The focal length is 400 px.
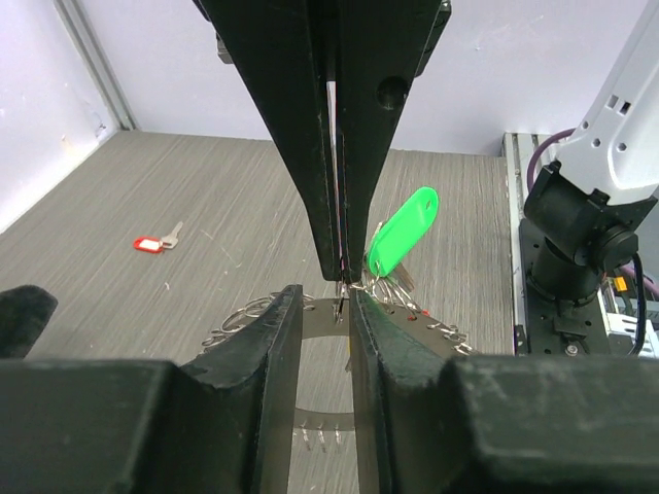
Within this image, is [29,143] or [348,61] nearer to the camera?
[348,61]

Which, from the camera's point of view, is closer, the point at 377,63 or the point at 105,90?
the point at 377,63

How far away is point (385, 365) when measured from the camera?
7.5cm

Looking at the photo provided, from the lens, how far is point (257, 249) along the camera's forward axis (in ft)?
1.708

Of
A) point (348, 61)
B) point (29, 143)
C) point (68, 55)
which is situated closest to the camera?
point (348, 61)

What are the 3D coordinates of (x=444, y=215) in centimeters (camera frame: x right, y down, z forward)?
(15.2, -4.4, 53.3)

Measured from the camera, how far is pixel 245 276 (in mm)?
491

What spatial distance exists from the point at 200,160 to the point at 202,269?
0.254m

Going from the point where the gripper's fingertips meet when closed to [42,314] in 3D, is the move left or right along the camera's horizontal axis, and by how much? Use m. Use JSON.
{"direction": "left", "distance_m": 0.251}

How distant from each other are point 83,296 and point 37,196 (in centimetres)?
27.3

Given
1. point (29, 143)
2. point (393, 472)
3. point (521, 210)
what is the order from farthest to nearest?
point (29, 143) → point (521, 210) → point (393, 472)

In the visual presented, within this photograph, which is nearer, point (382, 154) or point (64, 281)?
point (382, 154)

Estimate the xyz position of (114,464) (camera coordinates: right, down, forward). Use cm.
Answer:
(-1.6, 1.6, 2.9)

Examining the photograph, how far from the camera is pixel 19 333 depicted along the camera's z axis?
330 mm

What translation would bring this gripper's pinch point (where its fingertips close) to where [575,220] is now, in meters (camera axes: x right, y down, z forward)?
(0.204, -0.040, 0.179)

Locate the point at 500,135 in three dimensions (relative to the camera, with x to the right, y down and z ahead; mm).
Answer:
(283, -188, 663)

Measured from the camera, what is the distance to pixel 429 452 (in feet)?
0.146

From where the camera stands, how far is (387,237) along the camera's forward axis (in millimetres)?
163

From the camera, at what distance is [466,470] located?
1.32 inches

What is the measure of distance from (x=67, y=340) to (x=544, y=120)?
0.724 m

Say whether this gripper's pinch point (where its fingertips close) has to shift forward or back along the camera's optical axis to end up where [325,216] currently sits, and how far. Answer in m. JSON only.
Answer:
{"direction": "back", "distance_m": 0.019}

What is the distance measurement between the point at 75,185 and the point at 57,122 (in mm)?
124

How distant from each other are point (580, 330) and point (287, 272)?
0.314 metres

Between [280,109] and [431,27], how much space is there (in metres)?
0.040

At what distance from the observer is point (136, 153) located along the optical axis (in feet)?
2.343

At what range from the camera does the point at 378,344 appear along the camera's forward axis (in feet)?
0.294

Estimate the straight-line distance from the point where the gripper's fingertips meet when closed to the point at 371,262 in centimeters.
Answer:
2.5
